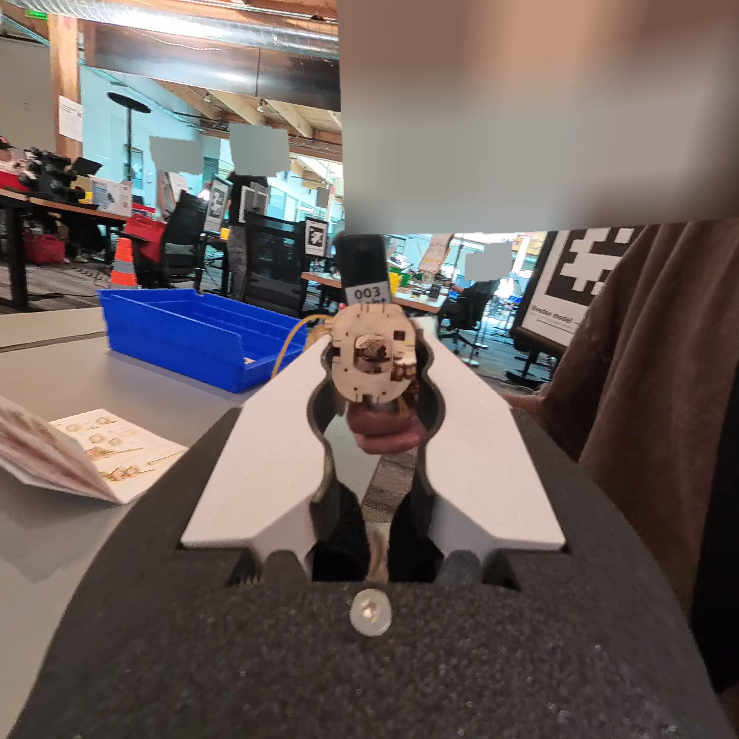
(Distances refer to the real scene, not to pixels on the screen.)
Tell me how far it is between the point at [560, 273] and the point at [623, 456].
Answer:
It's about 0.433 meters.
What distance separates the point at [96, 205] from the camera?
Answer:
Looks like 2.491 meters.
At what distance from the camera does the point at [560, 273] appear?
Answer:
Somewhere near 0.578 meters.
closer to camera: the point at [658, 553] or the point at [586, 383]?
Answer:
That would be the point at [658, 553].
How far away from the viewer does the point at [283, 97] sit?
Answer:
4.076 meters.
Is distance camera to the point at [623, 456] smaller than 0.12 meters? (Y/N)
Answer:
N.
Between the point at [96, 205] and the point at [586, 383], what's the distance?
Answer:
Estimated: 3.259 meters.
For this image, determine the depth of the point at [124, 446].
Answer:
It's 0.376 meters away.
